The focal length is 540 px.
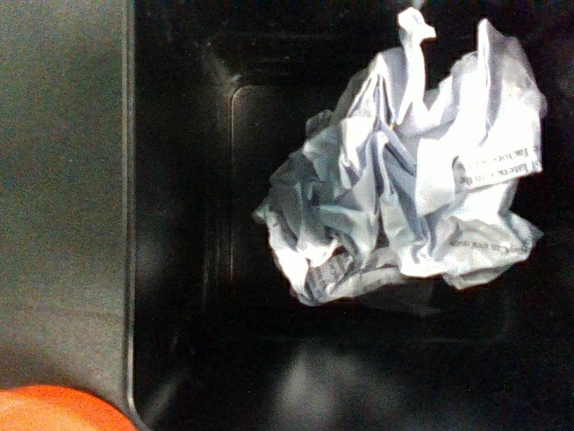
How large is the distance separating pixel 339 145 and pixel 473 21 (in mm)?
56

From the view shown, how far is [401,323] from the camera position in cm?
20.3

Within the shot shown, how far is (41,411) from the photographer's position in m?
0.195

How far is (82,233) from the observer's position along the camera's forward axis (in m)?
0.233

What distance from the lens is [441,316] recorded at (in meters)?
0.207

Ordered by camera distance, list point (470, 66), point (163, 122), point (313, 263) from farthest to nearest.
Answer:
point (313, 263) > point (470, 66) > point (163, 122)

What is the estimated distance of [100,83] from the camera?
0.764 ft

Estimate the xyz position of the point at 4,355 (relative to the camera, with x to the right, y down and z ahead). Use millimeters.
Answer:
(-120, 59, 233)

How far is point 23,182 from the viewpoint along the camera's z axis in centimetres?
23.4

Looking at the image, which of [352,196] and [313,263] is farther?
[313,263]

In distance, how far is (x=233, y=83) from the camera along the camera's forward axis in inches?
8.98

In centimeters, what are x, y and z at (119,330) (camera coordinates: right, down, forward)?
(-7.1, 4.9, 23.3)

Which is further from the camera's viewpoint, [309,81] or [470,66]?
[309,81]

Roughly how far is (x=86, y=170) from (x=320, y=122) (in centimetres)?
10.5

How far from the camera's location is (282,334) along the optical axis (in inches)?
7.40

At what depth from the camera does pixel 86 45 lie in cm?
23.3

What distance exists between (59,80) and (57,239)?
0.221 feet

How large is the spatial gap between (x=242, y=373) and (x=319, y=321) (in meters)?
0.061

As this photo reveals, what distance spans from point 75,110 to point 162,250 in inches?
5.06

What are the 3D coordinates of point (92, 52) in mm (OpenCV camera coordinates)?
(-83, -69, 233)

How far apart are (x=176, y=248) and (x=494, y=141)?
3.48 inches

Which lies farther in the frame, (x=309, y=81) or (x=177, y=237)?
(x=309, y=81)

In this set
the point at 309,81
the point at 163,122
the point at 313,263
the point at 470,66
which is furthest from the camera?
the point at 309,81
